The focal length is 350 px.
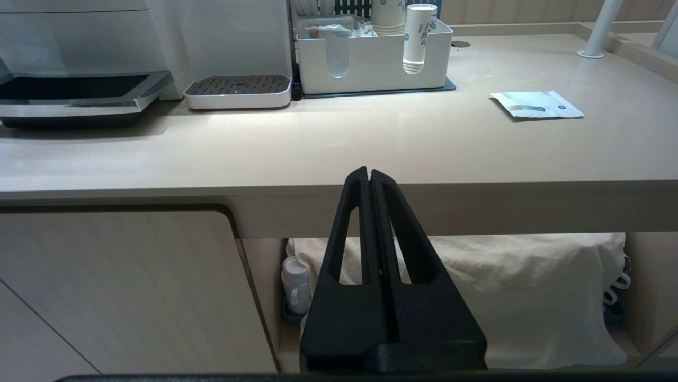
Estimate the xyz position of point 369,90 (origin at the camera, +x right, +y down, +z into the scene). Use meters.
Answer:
(0.060, -0.201, 0.661)

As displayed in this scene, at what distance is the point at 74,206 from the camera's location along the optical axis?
1.554 feet

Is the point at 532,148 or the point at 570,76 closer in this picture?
the point at 532,148

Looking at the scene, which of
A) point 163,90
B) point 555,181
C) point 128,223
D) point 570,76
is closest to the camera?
point 555,181

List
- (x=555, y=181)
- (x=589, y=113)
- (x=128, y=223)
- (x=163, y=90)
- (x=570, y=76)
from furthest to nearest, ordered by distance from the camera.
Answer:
(x=570, y=76) → (x=163, y=90) → (x=589, y=113) → (x=128, y=223) → (x=555, y=181)

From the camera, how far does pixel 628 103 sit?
60.5 centimetres

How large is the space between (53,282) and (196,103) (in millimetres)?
387

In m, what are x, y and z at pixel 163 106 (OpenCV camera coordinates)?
(-0.329, -0.165, 0.638)

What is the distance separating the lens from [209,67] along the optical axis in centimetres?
66.2

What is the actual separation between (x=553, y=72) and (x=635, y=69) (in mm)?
175

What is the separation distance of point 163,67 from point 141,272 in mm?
362

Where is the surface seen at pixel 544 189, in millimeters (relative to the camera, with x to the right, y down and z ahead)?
(266, -8, 441)

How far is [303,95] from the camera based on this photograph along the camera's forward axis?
66.3 centimetres

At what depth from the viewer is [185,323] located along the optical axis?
2.109ft

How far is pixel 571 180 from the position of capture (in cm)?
43.7

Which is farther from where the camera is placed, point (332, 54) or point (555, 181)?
point (332, 54)

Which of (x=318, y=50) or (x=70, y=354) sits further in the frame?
(x=70, y=354)

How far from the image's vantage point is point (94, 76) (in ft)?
2.006

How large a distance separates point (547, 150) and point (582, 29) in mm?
676

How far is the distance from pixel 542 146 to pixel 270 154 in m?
0.399

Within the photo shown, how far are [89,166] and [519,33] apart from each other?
106.6cm

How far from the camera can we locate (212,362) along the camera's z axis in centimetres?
74.4

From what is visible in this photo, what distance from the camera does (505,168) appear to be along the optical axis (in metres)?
0.461
